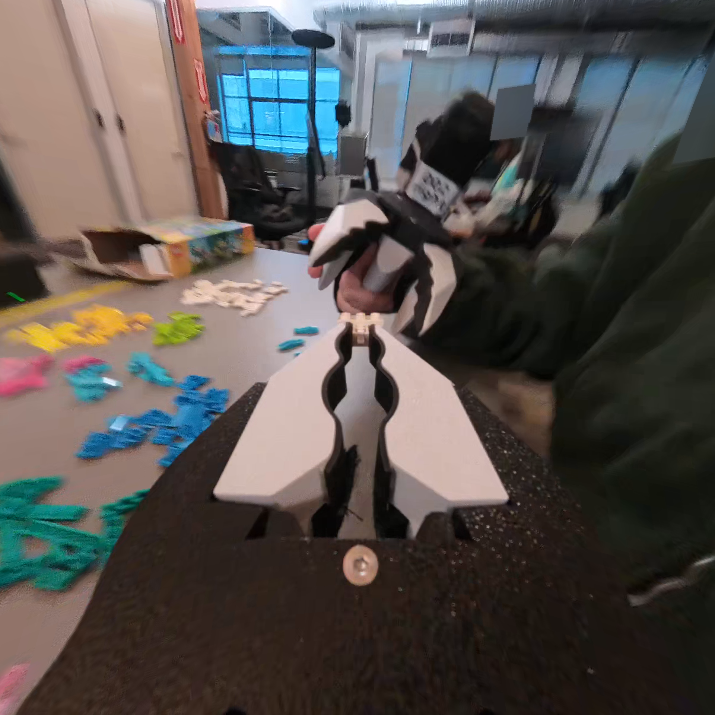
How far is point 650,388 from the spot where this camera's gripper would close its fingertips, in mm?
212

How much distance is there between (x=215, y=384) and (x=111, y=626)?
0.879ft

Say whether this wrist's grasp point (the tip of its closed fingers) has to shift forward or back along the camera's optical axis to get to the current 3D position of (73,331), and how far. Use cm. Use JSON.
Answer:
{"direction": "forward", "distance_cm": 19.9}

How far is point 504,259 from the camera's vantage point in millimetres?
337

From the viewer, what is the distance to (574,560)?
0.054 metres

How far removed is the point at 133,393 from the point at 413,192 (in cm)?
30.9

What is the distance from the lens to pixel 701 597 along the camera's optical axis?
15.4 cm

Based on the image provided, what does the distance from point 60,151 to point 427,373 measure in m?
4.767

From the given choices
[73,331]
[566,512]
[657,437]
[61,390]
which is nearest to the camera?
[566,512]

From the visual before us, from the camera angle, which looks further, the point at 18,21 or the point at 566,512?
the point at 18,21

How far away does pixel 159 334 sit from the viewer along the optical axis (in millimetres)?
358

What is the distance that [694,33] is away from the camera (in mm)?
3974

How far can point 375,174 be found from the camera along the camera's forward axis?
3267 millimetres

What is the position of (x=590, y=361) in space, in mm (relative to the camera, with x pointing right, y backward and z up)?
(208, -268, -4)

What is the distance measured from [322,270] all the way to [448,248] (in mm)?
108

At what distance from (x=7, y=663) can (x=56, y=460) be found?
0.119 m

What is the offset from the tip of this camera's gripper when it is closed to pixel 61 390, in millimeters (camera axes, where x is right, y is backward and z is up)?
(-268, -119, -45)

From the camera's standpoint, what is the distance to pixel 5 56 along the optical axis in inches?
101.72

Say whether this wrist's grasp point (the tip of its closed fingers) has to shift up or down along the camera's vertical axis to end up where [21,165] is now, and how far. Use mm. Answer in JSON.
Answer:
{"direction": "up", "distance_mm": 1795}

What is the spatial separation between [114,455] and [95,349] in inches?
7.03

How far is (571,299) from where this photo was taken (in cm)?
31.7

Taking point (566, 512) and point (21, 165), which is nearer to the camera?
point (566, 512)

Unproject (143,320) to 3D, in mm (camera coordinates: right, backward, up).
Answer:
(-277, -389, 48)

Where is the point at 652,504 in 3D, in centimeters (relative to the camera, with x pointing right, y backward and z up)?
(18.9, -19.2, -9.4)

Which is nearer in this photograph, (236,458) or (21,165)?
(236,458)

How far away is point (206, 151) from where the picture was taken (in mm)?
3058

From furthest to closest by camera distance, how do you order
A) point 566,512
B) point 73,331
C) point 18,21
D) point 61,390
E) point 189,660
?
point 18,21
point 73,331
point 61,390
point 566,512
point 189,660
